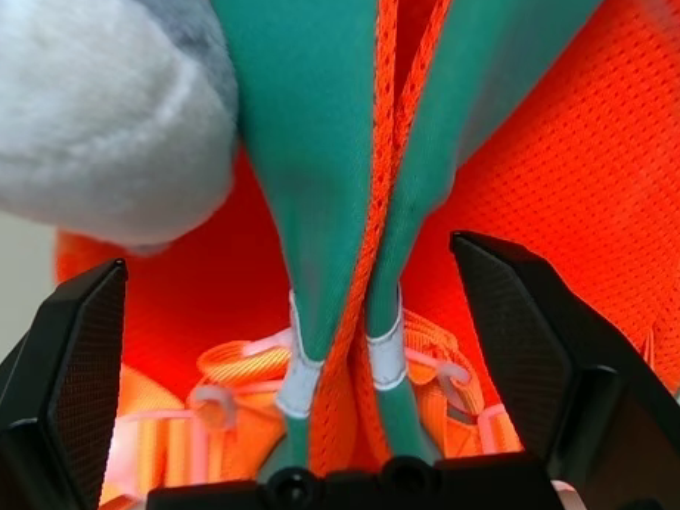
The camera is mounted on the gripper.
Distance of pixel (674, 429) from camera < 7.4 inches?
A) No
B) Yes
B
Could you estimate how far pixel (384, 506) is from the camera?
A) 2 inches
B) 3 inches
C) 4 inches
B
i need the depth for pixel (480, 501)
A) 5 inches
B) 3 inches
B
